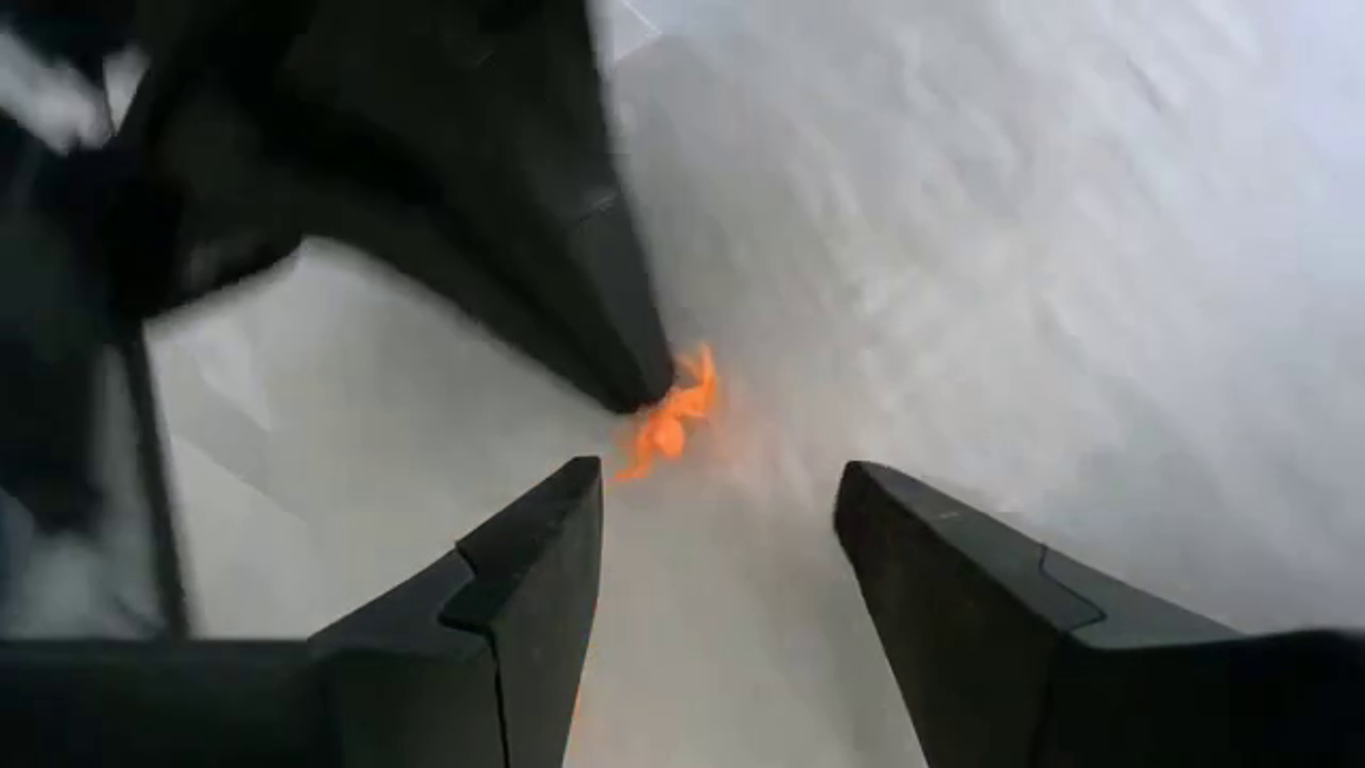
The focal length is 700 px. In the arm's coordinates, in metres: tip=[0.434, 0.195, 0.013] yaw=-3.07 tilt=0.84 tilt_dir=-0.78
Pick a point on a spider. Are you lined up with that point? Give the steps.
Spider: at (670, 419)
Going straight down, the gripper lands at: (786, 505)
Offset right in the picture ≈ -0.024 m
Offset up in the picture ≈ 0.017 m
Picture right, in the arm's axes = (cos(yaw), sin(yaw)) = (cos(-3.07), sin(-3.07)) = (-0.997, -0.072)
Picture up, in the arm's axes = (-sin(yaw), cos(yaw)) = (0.072, -0.997)
Move = offset right · picture right + offset up · picture up = -0.024 · (-0.997, -0.072) + 0.017 · (0.072, -0.997) = (0.025, -0.015) m
Goal = tip + move = (0.434, 0.195) + (0.025, -0.015) = (0.459, 0.180) m
Distance to move = √(0.025² + (-0.015)²) = 0.029 m
Lined up (within 0.02 m)? 0.029 ≥ 0.02, so no
